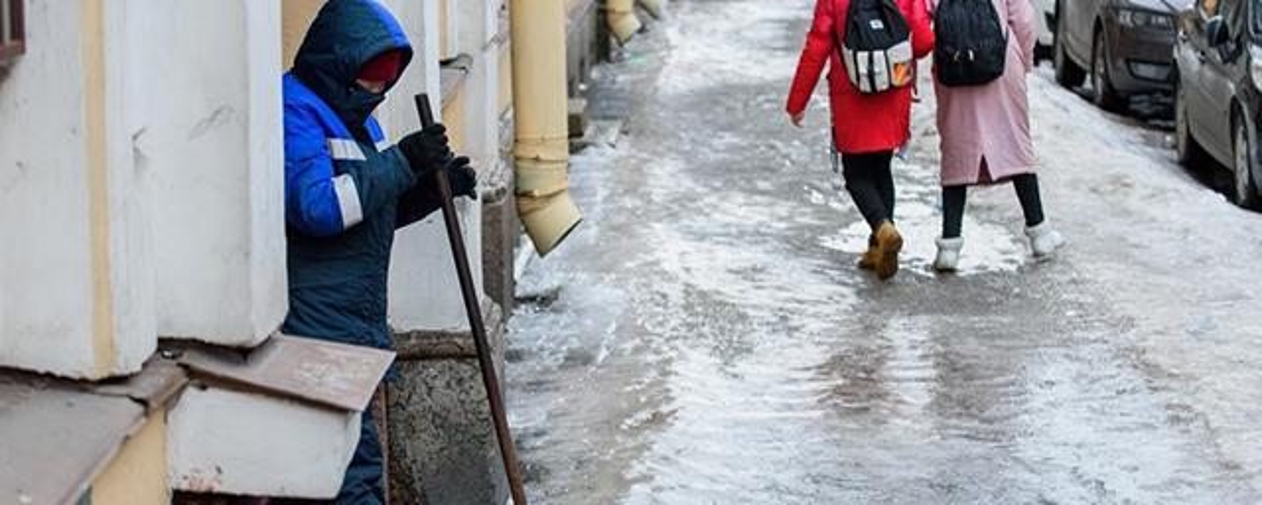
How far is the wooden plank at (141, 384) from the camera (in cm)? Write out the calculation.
Endpoints: (91, 389), (188, 376)
Real size ~ 17.3 cm
Apparent size = sqrt((188 - 91)**2 + (389 - 376)**2) = 98 px
Focal length ~ 2530 px
Distance = focal length * real size / apparent size = 2530 * 17.3 / 98 = 446.6 cm
